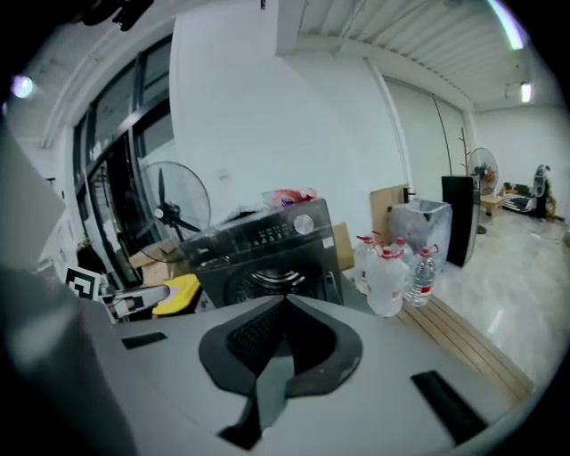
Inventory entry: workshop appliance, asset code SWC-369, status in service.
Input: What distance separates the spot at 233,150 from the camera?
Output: The spot at 233,150 sits about 39.9in away.
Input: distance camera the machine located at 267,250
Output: Depth: 17.9in.
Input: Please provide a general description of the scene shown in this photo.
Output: The photo shows an indoor space with white walls and a glossy pale floor, seen through a wide-angle lens with dark corners. A dark front-loading appliance stands near the centre, with a large fan to its left and clear plastic bottles to its right. A grey gripper with black jaws occupies the foreground.
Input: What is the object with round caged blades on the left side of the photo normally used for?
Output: It is normally used to circulate air and cool a space.
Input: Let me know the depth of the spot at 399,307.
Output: Roughly 28.5in.
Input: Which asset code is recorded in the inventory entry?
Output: SWC-369
